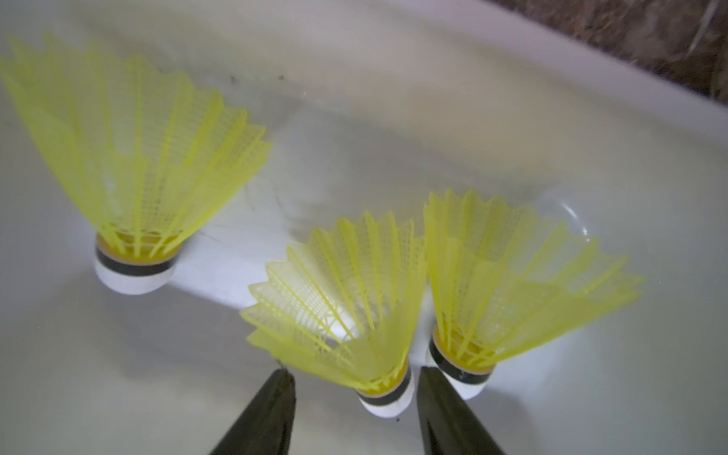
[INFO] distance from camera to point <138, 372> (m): 0.122
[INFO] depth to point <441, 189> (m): 0.117
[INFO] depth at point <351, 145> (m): 0.112
